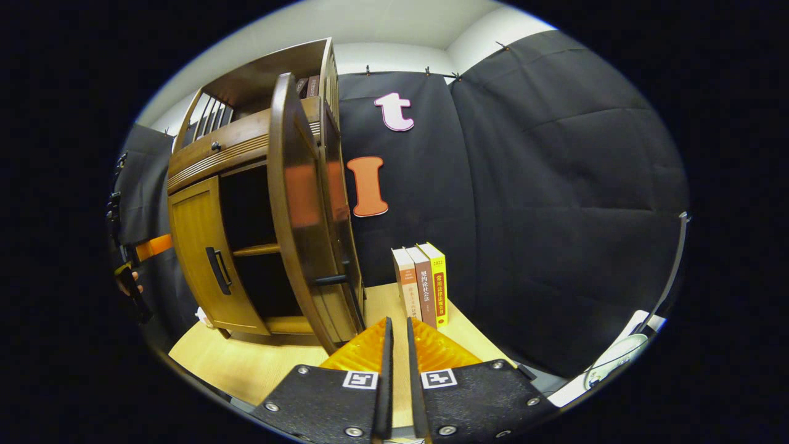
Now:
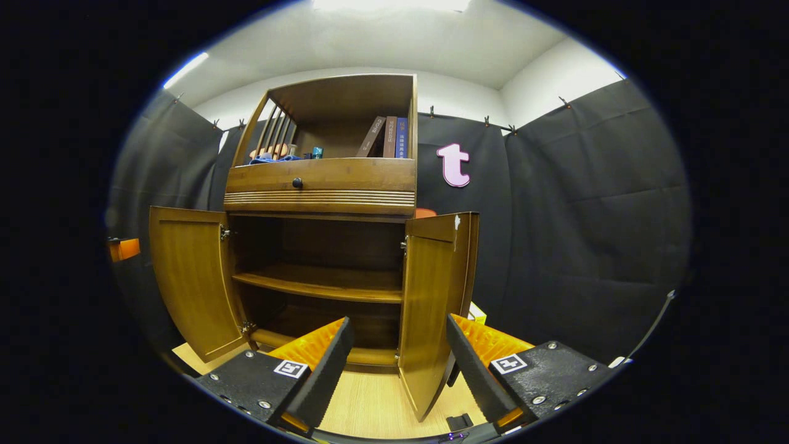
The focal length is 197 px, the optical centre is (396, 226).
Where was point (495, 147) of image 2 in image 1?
[438, 91]
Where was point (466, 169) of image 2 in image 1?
[408, 114]
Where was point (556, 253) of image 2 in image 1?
[523, 184]
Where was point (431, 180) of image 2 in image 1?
[373, 130]
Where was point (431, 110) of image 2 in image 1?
[367, 69]
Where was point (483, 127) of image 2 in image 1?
[424, 76]
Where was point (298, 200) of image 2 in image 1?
[217, 161]
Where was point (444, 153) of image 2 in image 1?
[382, 102]
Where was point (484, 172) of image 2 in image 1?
[429, 114]
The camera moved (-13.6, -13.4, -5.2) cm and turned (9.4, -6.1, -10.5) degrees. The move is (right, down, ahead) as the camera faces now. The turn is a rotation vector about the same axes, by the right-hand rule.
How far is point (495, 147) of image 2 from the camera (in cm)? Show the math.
Same point in image 1: (438, 91)
Lens distortion: too large to triangulate
Estimated depth ≈ 114.5 cm
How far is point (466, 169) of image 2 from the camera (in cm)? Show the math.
Same point in image 1: (408, 114)
Lens distortion: too large to triangulate
Estimated depth ≈ 110.6 cm
